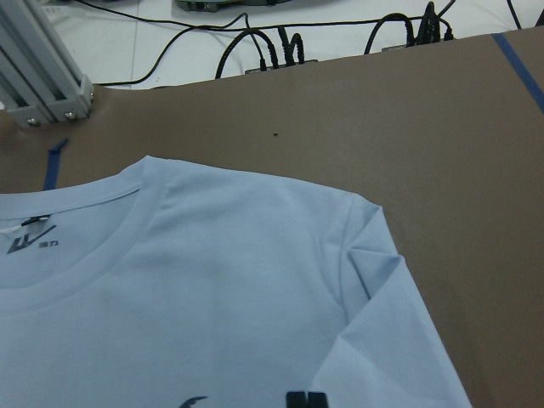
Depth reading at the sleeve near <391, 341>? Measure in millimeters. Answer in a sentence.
The sleeve near <391, 341> is at a depth of 229 mm.

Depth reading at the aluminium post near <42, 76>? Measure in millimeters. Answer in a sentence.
The aluminium post near <42, 76> is at a depth of 309 mm.

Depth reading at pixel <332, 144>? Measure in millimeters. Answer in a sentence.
Pixel <332, 144> is at a depth of 313 mm.

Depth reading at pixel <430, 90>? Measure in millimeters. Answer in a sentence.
Pixel <430, 90> is at a depth of 334 mm.

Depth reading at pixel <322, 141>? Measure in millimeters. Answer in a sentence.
Pixel <322, 141> is at a depth of 315 mm.

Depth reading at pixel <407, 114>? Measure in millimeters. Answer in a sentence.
Pixel <407, 114> is at a depth of 322 mm.

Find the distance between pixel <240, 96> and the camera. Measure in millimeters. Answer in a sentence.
In this image, the depth of pixel <240, 96> is roughly 351 mm.

